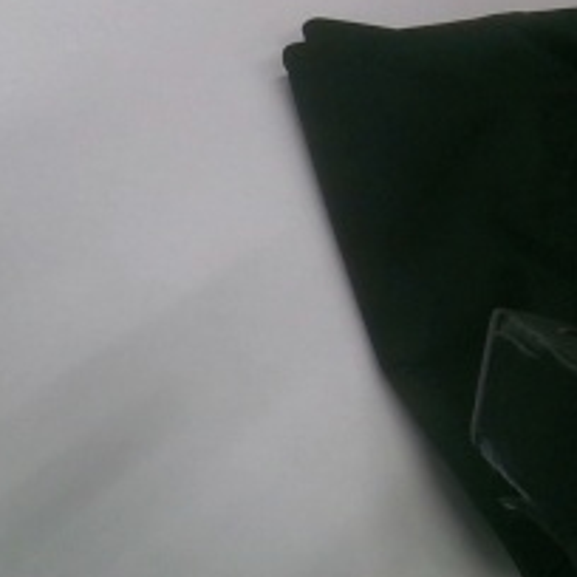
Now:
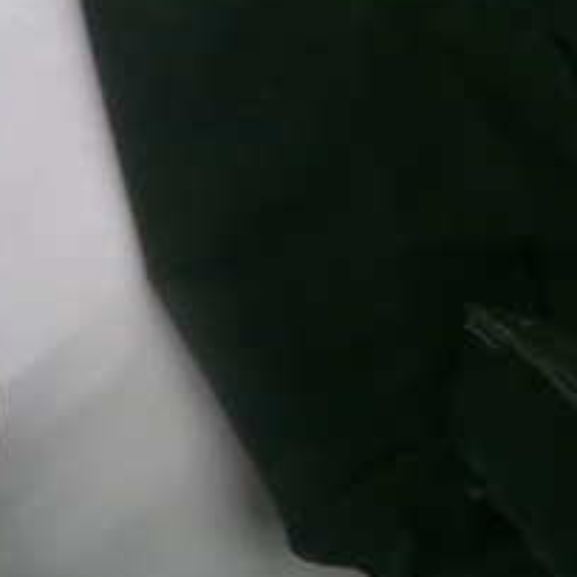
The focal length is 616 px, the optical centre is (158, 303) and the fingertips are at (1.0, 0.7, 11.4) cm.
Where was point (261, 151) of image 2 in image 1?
[456, 269]
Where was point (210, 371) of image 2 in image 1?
[452, 457]
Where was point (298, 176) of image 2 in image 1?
[488, 290]
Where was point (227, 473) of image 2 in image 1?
[464, 535]
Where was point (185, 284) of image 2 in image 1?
[419, 379]
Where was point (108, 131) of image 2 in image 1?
[338, 255]
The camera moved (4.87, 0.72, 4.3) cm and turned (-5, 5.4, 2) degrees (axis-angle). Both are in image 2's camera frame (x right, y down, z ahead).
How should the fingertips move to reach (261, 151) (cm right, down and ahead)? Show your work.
Match in image 1: (456, 269)
Lens distortion: small
Corrected for the turn = (456, 269) rotated by (5, -5.4, -2) degrees = (387, 208)
Shift in x = 387 - 261 = 126 px
Pixels from centre = 387 - 158 = 229 px
Depth = (focal length · move right - pixels from centre · move ahead) / shift = (616 · 4.87 - 229 · 4.3) / 126 = (2999.92 - 984.7) / 126 = 2015.22 / 126 = 16.0 cm
Right of the camera = (x - centre x) · depth / focal length = (261 - 158) · 16.0 / 616 = 2.7 cm
Down from the camera = (y - centre y) · depth / focal length = (151 - 303) · 16.0 / 616 = -3.9 cm
From the fingertips = (right, down, depth) - fingertips = (2.7, -3.9, 16.0) - (1.0, 0.7, 11.4) = (1.7, -4.6, 4.6) cm
Between the fingers? no
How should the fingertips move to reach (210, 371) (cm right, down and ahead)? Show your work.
Match in image 1: (452, 457)
Lens distortion: small
Corrected for the turn = (452, 457) rotated by (5, -5.4, -2) degrees = (383, 387)
Shift in x = 383 - 210 = 173 px
Pixels from centre = 383 - 158 = 225 px
Depth = (focal length · move right - pixels from centre · move ahead) / shift = (616 · 4.87 - 225 · 4.3) / 173 = (2999.92 - 967.5) / 173 = 2032.42 / 173 = 11.7 cm
Right of the camera = (x - centre x) · depth / focal length = (210 - 158) · 11.7 / 616 = 1.0 cm
Down from the camera = (y - centre y) · depth / focal length = (371 - 303) · 11.7 / 616 = 1.3 cm
From the fingertips = (right, down, depth) - fingertips = (1.0, 1.3, 11.7) - (1.0, 0.7, 11.4) = (0.0, 0.6, 0.3) cm
Between the fingers? yes
